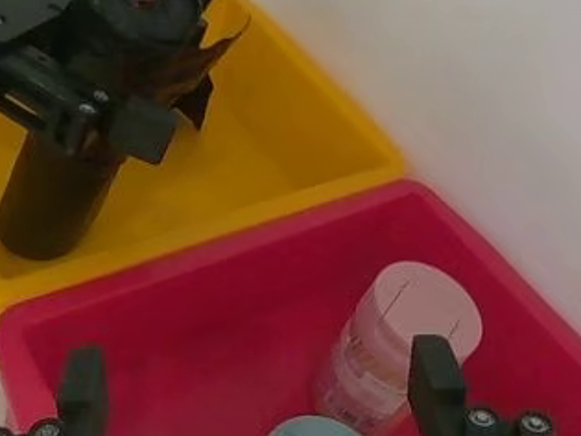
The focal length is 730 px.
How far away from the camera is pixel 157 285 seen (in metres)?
0.287

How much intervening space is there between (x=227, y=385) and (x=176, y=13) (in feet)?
0.572

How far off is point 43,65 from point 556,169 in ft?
0.810

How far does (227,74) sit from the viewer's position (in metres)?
0.476

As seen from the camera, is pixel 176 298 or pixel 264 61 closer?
pixel 176 298

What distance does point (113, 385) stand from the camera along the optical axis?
12.60 inches

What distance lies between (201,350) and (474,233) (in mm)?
151

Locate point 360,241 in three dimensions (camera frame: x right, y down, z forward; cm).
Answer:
(3.5, 1.2, 38.0)

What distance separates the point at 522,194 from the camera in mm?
373

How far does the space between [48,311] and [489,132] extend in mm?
238

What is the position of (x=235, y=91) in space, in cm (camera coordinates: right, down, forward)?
(-3.7, -8.3, 47.2)

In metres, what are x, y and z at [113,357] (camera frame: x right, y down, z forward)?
(-0.076, 0.060, 0.307)

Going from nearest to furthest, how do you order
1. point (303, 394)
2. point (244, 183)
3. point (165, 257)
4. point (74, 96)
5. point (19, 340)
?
point (74, 96) → point (19, 340) → point (165, 257) → point (303, 394) → point (244, 183)

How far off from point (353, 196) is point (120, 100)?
159 millimetres

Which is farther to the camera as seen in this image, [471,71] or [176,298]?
[471,71]

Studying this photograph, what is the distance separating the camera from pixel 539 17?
0.346 meters

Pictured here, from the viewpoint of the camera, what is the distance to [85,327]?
0.274m

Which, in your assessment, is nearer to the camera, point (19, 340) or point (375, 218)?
point (19, 340)

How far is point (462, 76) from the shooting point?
38.5 cm

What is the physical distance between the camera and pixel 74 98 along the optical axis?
8.54 inches

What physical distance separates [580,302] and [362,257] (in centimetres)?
10.8

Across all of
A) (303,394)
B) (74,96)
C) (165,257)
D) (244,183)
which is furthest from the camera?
(244,183)

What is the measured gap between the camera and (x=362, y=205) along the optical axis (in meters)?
0.360
